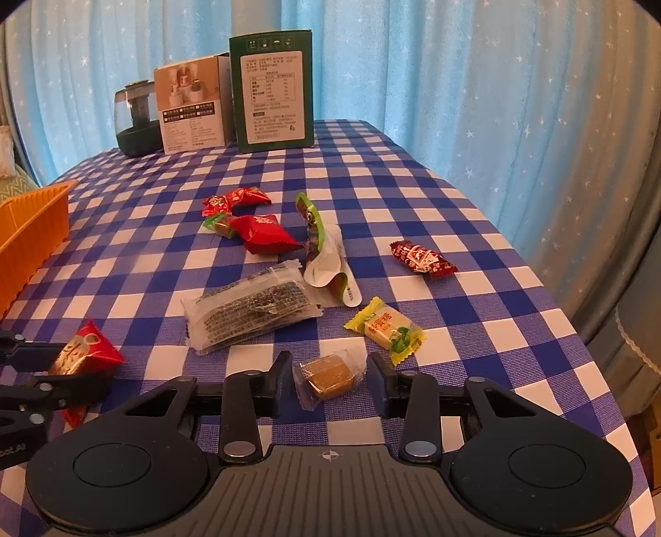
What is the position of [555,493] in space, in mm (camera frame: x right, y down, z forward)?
(42, 38, 35)

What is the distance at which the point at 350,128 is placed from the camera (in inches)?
23.18

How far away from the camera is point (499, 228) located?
2.689ft

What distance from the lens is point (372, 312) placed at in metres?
0.19

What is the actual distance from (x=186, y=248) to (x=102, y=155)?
0.65 metres

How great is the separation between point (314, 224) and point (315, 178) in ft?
0.53

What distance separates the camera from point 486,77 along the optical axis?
55.4 cm

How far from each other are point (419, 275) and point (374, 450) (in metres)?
0.19

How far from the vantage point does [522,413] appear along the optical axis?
67 millimetres

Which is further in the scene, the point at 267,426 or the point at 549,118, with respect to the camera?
the point at 549,118

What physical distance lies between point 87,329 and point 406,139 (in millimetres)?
812

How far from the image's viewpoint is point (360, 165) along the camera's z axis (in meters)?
0.40

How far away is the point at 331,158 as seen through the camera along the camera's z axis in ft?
1.39

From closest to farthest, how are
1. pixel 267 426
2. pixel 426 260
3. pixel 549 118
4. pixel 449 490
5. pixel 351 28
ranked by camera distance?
1. pixel 449 490
2. pixel 267 426
3. pixel 426 260
4. pixel 351 28
5. pixel 549 118

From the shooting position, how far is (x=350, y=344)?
0.18 m

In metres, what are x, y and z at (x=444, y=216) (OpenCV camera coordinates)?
(0.120, -0.073, 0.304)

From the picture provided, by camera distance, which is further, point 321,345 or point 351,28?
point 351,28
